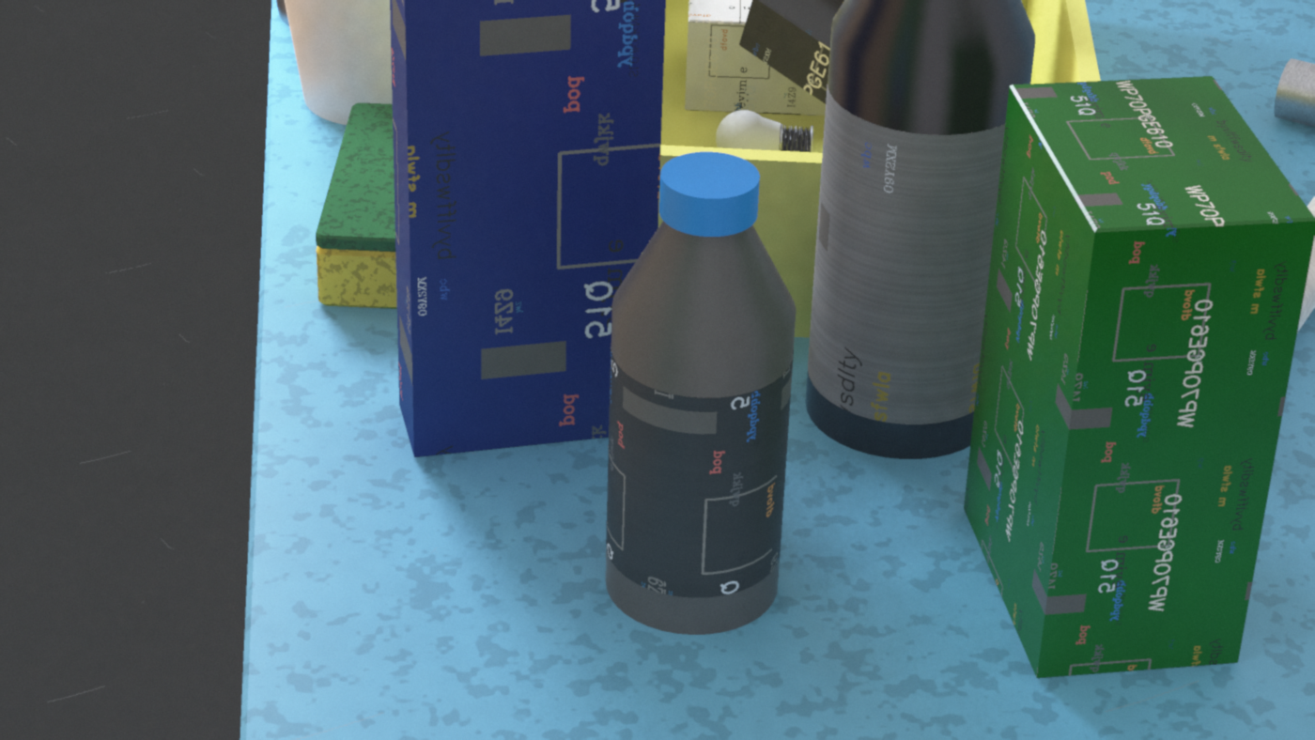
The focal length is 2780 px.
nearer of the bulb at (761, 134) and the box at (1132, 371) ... the box
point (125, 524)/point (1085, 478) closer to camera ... point (1085, 478)
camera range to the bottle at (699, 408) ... 85.0 centimeters
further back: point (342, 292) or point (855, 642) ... point (342, 292)
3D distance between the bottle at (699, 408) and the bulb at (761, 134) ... 32.1 centimeters
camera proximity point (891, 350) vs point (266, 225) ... point (891, 350)
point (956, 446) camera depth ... 99.0 centimeters
